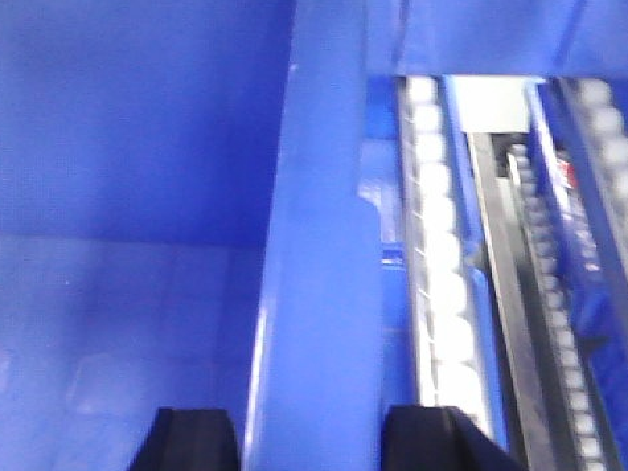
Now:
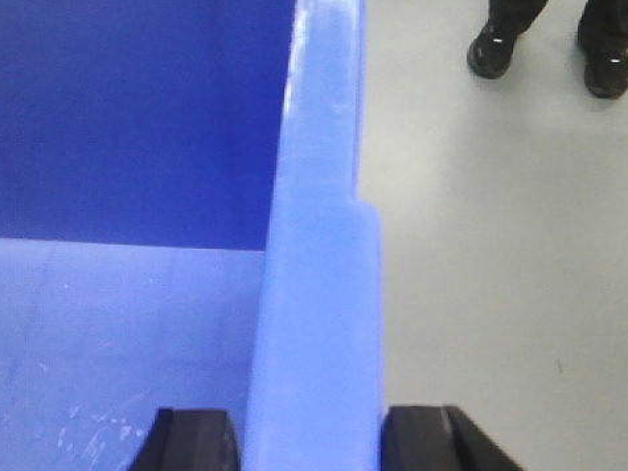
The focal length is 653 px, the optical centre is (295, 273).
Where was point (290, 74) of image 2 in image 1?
[288, 72]
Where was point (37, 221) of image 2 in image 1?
[38, 220]
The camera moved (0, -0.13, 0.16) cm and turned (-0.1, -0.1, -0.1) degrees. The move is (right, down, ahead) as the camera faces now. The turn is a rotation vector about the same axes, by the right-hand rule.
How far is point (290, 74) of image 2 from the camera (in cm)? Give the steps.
Match in image 1: (288, 72)
Lens distortion: small
Corrected for the turn = (288, 72) rotated by (0.1, 0.1, 0.1) degrees = (289, 71)
Shift in y = 71 − 74 = -3 px, too small to triangulate
Depth by eye ≈ 14.4 cm
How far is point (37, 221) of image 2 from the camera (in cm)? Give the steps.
Match in image 1: (38, 220)
Lens distortion: small
Corrected for the turn = (38, 220) rotated by (0.1, 0.1, 0.1) degrees = (39, 218)
Shift in y = 218 − 221 = -3 px, too small to triangulate
Depth by eye ≈ 26.1 cm
